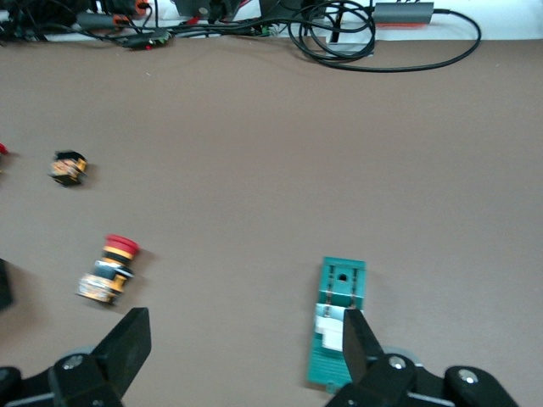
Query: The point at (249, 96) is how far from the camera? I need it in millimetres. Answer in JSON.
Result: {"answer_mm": 518}
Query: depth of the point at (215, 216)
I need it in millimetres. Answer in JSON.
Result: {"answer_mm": 414}
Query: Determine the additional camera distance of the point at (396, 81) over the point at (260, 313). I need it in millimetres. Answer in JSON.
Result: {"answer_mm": 145}
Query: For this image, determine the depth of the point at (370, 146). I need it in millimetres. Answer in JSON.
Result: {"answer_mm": 437}
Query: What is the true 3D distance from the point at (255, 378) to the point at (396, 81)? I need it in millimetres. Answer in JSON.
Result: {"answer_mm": 443}
